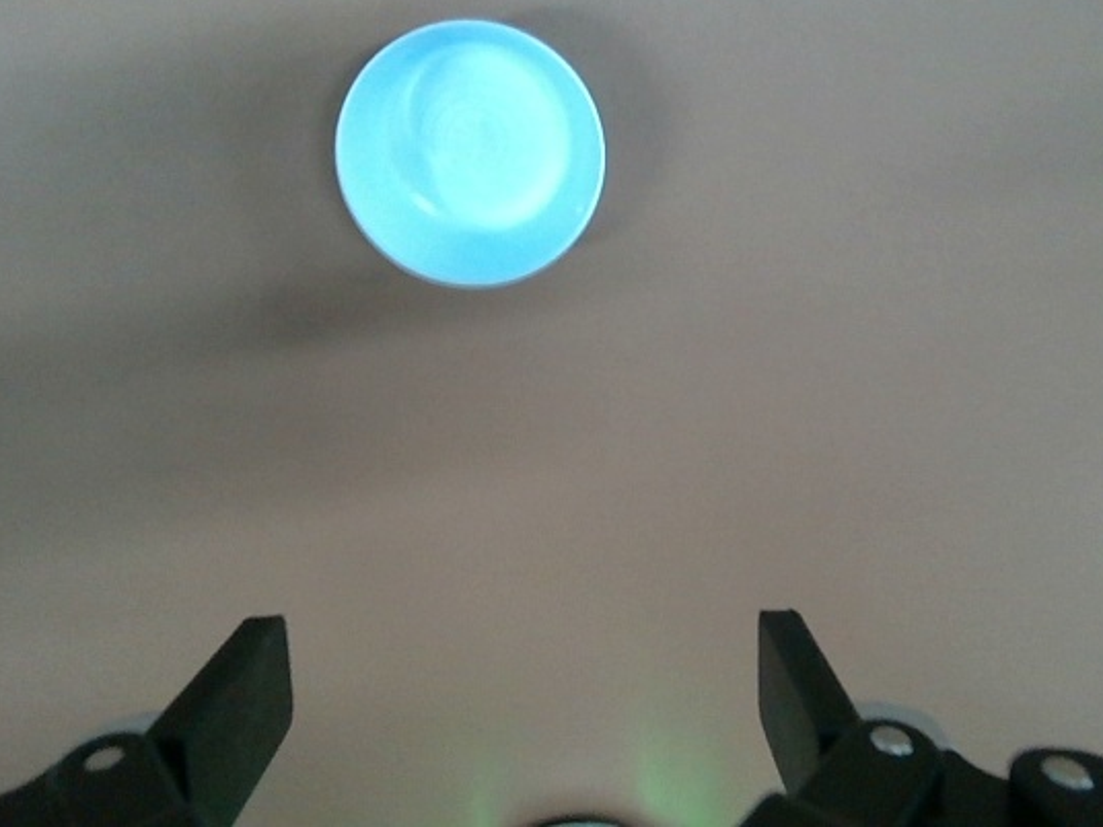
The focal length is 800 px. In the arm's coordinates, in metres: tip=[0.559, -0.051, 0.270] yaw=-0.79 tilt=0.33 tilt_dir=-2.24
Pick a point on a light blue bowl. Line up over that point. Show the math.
Light blue bowl: at (470, 136)
Spot straight below the gripper: (526, 236)
Error right in the picture ≈ -0.026 m
Error up in the picture ≈ 0.047 m
Picture right, in the arm's axes = (cos(yaw), sin(yaw)) = (cos(-0.79), sin(-0.79)) = (0.704, -0.710)
Picture up, in the arm's axes = (-sin(yaw), cos(yaw)) = (0.710, 0.704)
Move = error right × picture right + error up × picture up = -0.026 × (0.704, -0.710) + 0.047 × (0.710, 0.704) = (0.015, 0.052) m
New position = tip + move = (0.559, -0.051) + (0.015, 0.052) = (0.574, 0.001) m
Distance to move = √(0.015² + 0.052²) = 0.054 m
Already lined up (within 0.02 m)? 0.054 ≥ 0.02, so no
